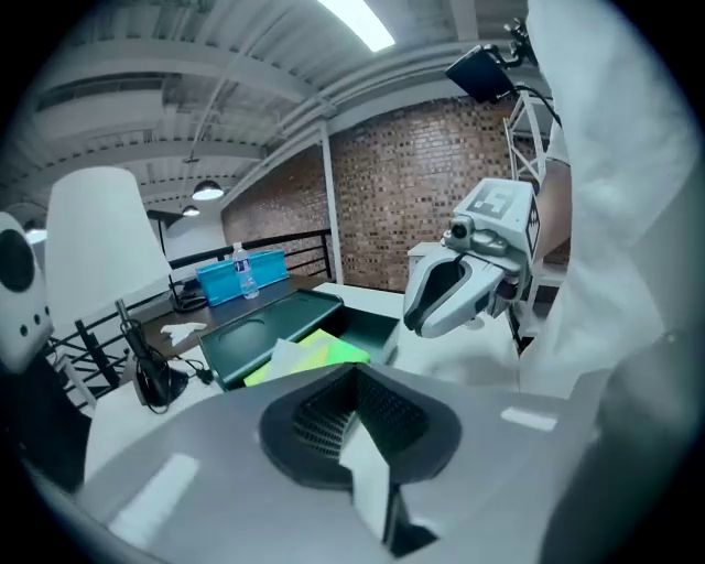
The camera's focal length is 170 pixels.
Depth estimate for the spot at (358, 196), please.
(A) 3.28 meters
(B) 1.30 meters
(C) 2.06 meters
C
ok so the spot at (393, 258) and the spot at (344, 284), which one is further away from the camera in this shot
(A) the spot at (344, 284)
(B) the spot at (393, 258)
A
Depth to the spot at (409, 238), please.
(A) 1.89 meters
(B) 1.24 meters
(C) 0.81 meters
A
